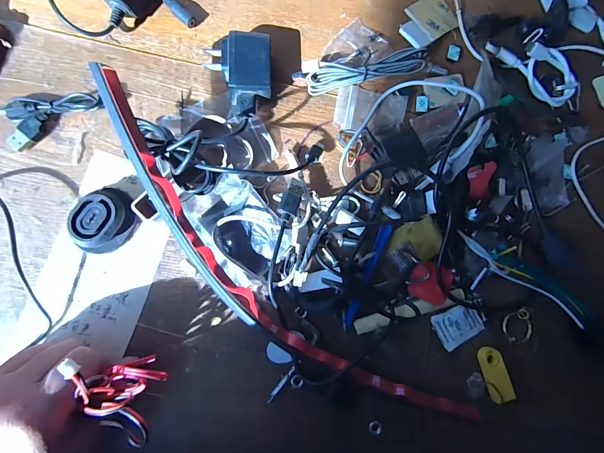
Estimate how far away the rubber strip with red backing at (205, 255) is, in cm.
21.6
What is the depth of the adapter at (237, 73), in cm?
24.8
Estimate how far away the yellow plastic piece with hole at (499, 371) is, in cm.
24.2
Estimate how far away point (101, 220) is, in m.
0.22
